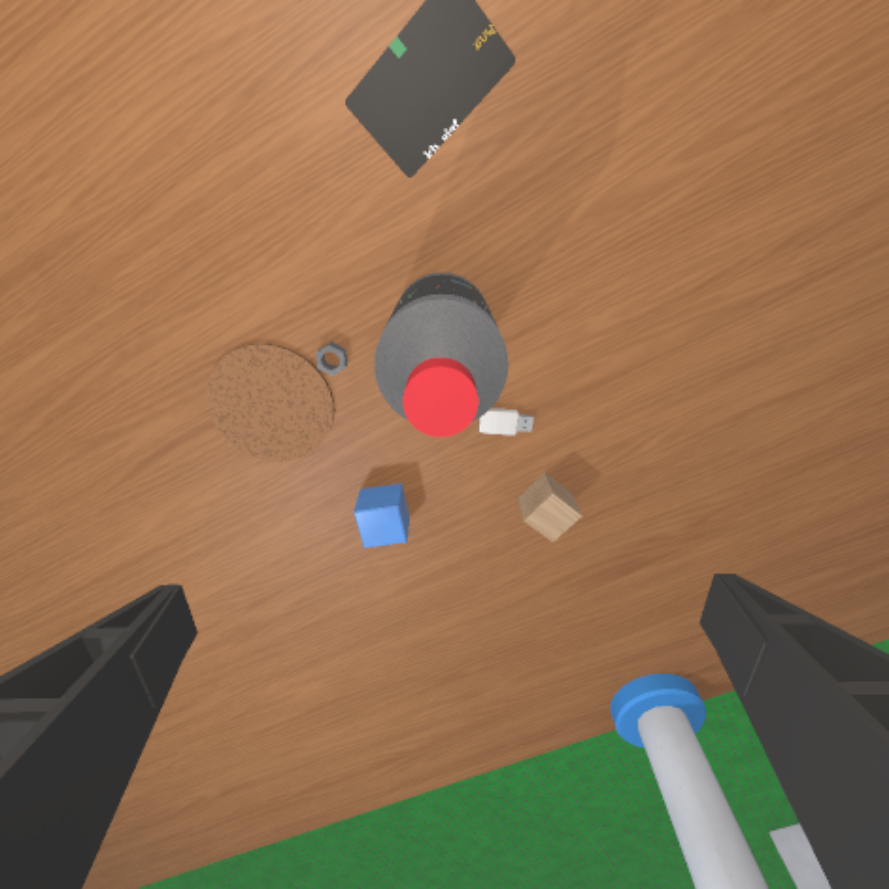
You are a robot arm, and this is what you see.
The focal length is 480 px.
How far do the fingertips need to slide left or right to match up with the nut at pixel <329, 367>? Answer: left by 8.0 centimetres
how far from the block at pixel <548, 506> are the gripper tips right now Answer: 26.9 centimetres
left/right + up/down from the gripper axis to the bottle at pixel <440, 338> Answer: left by 0.2 centimetres, up by 2.1 centimetres
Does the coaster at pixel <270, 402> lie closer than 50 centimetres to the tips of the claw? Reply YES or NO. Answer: YES
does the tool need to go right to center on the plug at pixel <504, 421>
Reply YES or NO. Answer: YES
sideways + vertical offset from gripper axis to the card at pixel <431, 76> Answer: left by 0.6 centimetres, up by 13.7 centimetres
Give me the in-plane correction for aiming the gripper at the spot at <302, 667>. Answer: left by 14.0 centimetres, down by 33.8 centimetres
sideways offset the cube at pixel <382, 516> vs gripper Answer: left by 4.6 centimetres
